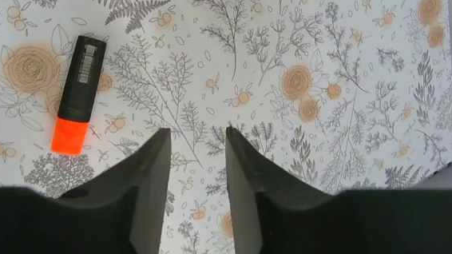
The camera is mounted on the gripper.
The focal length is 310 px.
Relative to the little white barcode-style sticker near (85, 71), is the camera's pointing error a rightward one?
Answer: yes
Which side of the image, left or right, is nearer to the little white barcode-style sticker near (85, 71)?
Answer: left
